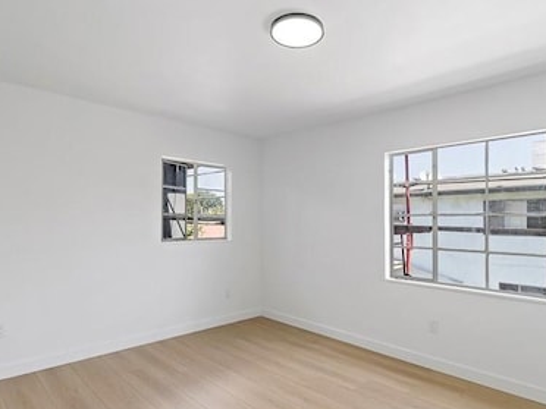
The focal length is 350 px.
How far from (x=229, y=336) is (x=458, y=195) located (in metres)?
2.97

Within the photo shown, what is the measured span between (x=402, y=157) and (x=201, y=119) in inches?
91.8

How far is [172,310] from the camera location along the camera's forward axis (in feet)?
13.8

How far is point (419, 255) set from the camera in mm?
3510

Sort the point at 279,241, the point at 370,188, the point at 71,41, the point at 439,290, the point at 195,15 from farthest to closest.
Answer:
1. the point at 279,241
2. the point at 370,188
3. the point at 439,290
4. the point at 71,41
5. the point at 195,15

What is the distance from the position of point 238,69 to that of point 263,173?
2417mm

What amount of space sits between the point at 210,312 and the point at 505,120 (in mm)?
3851

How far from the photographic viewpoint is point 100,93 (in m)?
3.48

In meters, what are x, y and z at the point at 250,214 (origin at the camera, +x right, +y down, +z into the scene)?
(-0.29, 0.16, 5.04)

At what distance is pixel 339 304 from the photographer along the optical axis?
13.1 ft

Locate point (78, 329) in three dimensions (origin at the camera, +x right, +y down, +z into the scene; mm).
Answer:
(-1875, 1232, 3593)

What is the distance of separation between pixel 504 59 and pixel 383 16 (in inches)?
43.0

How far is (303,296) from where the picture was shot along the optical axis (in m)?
4.46

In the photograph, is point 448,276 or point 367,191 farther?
point 367,191

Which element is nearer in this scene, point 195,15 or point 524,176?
point 195,15

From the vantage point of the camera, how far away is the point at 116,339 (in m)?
3.79

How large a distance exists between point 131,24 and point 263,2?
0.85 metres

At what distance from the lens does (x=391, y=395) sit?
2.67m

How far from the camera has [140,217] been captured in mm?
4039

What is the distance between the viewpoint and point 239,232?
4.92 metres

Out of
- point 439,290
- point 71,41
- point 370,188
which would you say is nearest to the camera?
point 71,41

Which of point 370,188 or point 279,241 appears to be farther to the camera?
point 279,241

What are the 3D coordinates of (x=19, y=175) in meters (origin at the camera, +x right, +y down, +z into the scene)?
(-2.21, -0.25, 3.36)
